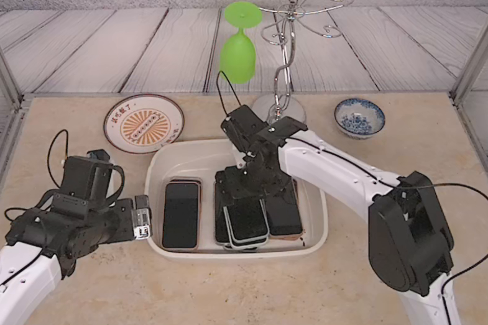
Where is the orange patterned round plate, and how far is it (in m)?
(141, 123), 1.176 m
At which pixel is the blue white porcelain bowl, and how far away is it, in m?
(358, 118), 1.168 m
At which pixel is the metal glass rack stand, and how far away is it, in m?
(276, 103), 1.160 m
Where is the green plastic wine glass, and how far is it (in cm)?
(237, 64), 99.7 cm
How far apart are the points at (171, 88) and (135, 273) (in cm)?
52.3
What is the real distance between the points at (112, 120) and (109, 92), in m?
0.129
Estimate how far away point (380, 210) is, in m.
0.555
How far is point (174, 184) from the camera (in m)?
1.000
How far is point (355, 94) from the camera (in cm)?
125.7
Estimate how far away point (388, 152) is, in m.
1.126
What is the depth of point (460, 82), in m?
1.226
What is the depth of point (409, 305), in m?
0.612
